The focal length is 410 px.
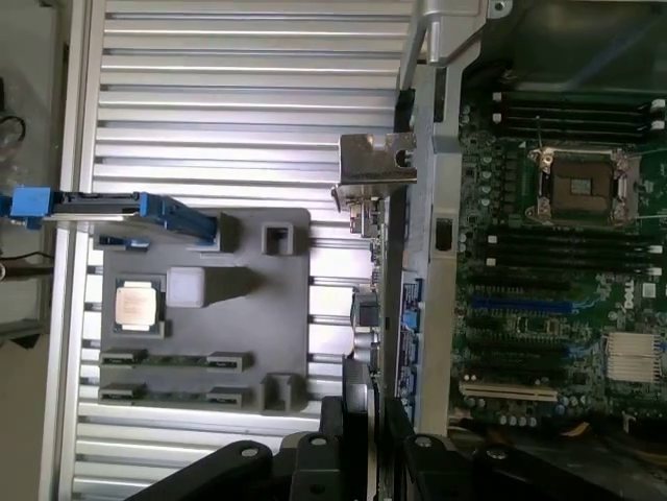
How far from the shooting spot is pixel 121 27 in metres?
0.448

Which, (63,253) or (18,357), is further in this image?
(18,357)

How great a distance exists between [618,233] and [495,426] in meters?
0.215

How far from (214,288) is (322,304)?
14.1 cm

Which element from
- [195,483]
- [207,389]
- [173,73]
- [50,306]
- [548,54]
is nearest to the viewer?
[195,483]

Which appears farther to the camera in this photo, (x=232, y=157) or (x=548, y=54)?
(x=232, y=157)

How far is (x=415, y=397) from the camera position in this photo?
0.854 ft

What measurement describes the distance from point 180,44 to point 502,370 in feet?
1.542

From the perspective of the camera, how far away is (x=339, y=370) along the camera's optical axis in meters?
0.413

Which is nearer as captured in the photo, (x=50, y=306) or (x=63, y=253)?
(x=63, y=253)

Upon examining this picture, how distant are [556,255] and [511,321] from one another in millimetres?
76

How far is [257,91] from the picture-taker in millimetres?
430

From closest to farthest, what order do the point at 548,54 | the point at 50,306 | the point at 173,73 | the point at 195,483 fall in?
the point at 195,483, the point at 548,54, the point at 173,73, the point at 50,306

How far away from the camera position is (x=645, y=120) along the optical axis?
1.242 feet

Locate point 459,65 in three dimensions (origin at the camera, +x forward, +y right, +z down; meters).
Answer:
(0.264, 0.082, -0.123)

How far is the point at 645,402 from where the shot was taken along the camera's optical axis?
37.6 centimetres

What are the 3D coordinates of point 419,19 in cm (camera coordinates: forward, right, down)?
(26.0, 5.6, -15.1)

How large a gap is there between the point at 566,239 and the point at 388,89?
228 millimetres

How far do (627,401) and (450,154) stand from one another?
31.1 cm

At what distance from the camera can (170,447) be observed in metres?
0.421

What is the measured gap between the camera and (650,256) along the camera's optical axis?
379 mm

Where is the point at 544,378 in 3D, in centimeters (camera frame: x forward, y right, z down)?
(38.1, 19.8, 11.5)

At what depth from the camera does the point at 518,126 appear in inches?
15.36
